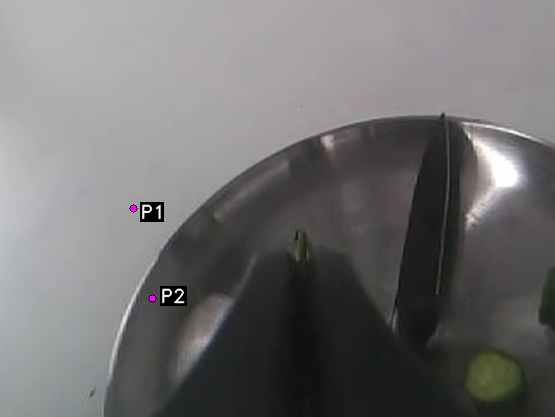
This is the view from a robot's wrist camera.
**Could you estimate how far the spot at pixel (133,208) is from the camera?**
The spot at pixel (133,208) sits about 522 mm away.

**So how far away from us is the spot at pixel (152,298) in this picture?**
I'd estimate 457 mm.

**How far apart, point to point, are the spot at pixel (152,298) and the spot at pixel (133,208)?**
I get 84 mm.

